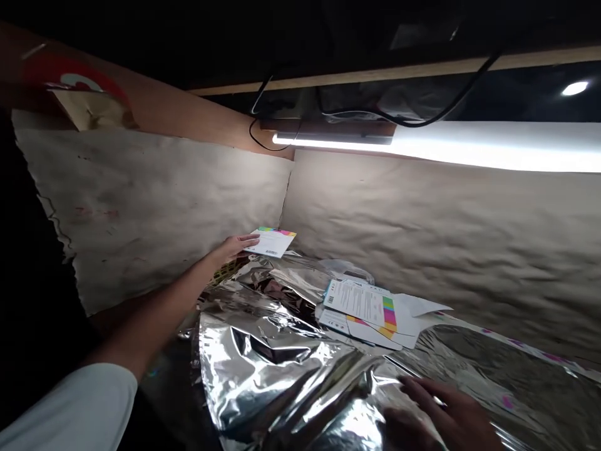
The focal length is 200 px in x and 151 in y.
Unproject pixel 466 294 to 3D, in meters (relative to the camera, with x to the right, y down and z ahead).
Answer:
(0.478, 0.262, 0.576)

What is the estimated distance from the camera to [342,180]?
2.053ft

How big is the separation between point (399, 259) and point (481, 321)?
0.32 m

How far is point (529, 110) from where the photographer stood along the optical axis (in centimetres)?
35.9

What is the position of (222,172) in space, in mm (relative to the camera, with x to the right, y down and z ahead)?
(-191, -173, 474)

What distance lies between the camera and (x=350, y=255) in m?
0.70

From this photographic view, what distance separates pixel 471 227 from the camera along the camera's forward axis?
51.5 centimetres

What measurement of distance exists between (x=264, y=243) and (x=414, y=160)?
1.622ft

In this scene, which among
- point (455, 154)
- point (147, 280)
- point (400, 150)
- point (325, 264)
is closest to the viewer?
point (455, 154)

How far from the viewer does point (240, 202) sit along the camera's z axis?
0.57 metres

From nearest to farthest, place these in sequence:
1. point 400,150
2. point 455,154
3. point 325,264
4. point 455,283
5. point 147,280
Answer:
point 455,154, point 400,150, point 147,280, point 455,283, point 325,264

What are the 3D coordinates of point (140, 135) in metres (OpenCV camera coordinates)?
(-0.259, -0.192, 0.310)

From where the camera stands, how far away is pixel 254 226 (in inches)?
26.29

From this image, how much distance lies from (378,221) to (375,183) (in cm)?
15.5

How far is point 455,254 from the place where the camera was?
22.05 inches

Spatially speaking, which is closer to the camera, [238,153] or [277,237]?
[238,153]

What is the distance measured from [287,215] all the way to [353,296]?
447mm

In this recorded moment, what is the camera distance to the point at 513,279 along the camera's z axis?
0.51 meters

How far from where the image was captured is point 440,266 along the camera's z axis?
1.917 ft

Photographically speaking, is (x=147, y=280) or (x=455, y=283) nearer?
(x=147, y=280)

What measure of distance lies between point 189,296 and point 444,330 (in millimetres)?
668

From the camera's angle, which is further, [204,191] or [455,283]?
[455,283]

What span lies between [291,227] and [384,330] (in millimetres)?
521
